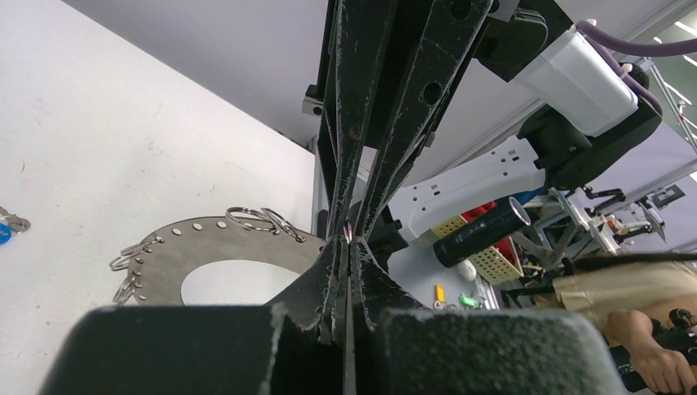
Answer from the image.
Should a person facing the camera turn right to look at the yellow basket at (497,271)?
no
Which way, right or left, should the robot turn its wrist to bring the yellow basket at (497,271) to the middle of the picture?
right
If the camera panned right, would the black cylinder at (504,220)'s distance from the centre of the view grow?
no
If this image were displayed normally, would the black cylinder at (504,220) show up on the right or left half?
right
